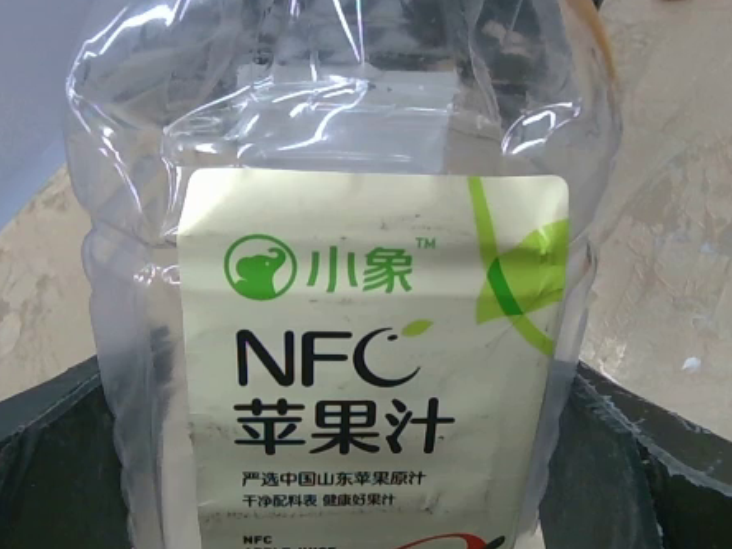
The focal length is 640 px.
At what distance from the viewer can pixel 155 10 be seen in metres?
0.087

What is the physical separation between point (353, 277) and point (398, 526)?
44 millimetres

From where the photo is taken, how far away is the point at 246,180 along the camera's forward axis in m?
0.080

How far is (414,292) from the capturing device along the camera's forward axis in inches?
3.36

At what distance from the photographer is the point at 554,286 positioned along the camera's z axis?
0.088m

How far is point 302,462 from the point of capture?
0.096m

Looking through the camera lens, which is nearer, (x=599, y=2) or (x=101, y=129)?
(x=101, y=129)

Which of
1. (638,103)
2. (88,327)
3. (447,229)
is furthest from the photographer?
(88,327)

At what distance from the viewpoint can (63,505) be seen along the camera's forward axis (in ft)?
0.326

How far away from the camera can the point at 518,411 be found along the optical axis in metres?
0.095

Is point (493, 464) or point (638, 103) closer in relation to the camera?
point (493, 464)

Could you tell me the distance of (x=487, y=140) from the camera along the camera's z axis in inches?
3.31

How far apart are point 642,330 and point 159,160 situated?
341mm

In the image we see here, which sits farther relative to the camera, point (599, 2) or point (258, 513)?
point (599, 2)

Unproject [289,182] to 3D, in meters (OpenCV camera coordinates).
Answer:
(-0.010, -0.012, 0.080)

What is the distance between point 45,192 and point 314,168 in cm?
63.5

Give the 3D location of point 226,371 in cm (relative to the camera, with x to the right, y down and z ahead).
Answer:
(-1.9, 1.3, 8.9)

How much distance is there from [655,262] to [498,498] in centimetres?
32.5

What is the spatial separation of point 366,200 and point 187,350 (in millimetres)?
32

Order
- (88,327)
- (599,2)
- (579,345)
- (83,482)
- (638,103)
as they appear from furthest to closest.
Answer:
(88,327), (638,103), (599,2), (579,345), (83,482)

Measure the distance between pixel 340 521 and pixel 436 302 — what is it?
0.040m

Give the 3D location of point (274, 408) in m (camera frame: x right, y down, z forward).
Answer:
(-0.013, 0.019, 0.092)

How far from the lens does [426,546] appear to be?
0.105 metres
